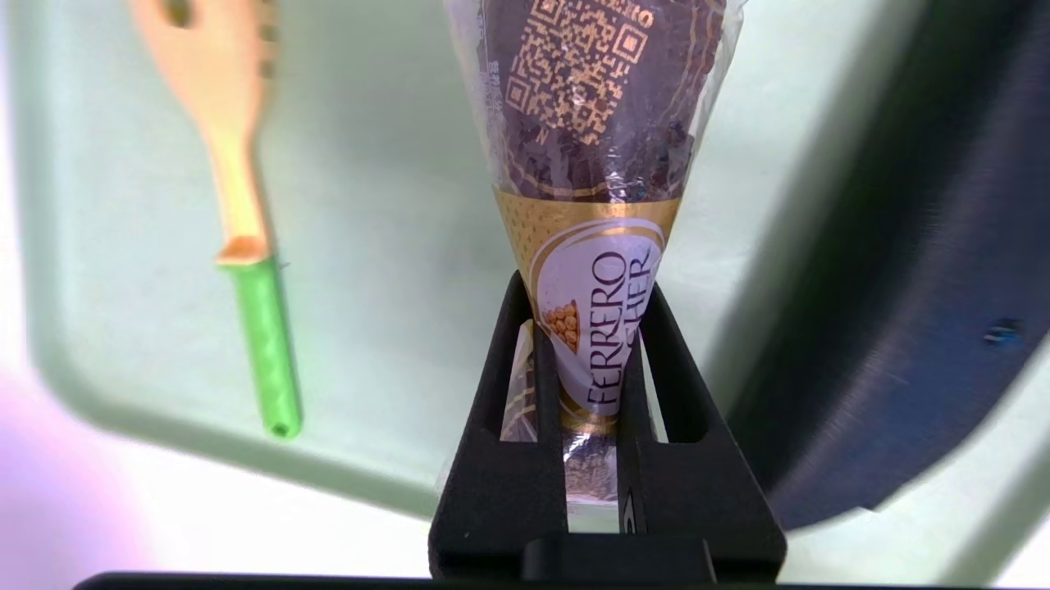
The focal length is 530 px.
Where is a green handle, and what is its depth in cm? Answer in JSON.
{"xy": [260, 300], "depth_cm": 18.7}
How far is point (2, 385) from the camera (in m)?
0.221
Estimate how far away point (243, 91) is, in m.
0.159
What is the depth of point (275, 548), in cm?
24.0
